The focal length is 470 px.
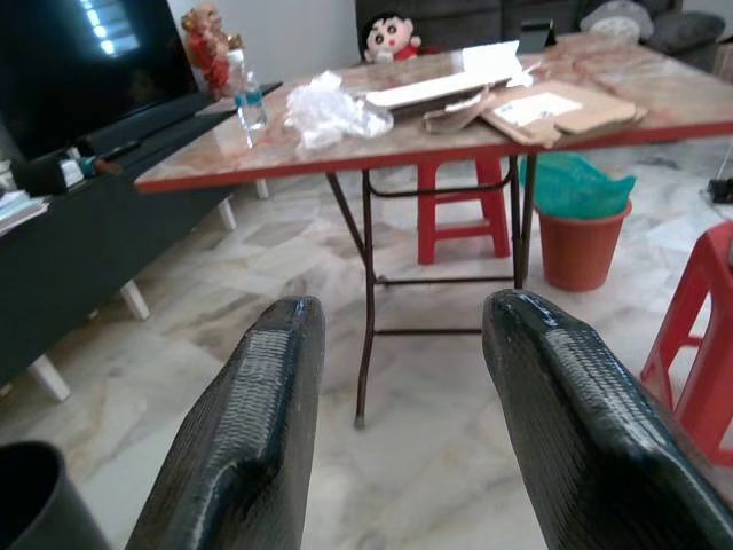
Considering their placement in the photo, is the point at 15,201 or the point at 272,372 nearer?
the point at 272,372

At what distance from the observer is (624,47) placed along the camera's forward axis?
3.083 feet

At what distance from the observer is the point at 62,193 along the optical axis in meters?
1.280

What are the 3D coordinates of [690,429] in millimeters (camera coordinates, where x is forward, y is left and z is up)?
(799, -553, -270)

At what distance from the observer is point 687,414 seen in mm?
800

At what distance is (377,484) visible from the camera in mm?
988

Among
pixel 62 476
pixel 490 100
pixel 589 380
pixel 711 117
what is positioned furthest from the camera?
pixel 62 476

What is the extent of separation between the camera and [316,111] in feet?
2.133

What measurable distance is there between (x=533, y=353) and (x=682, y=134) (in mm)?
586

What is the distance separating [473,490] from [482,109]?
737 mm

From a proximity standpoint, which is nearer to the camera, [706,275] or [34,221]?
[706,275]

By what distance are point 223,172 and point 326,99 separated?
0.180 meters

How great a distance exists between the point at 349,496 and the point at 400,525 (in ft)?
0.406

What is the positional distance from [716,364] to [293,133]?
2.560 feet

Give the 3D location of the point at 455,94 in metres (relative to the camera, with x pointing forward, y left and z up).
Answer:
(0.734, -0.135, 0.282)

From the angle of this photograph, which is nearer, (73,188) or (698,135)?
(698,135)

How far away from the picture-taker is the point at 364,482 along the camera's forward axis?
99.5cm

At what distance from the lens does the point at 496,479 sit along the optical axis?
0.960 metres

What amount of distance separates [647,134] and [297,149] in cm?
43.9

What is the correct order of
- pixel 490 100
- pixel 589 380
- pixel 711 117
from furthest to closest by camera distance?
pixel 490 100 → pixel 711 117 → pixel 589 380

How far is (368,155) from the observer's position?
60.6 centimetres

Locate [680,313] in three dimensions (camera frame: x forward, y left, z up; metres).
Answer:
(0.968, -0.651, -0.085)

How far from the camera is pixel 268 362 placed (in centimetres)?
6.8
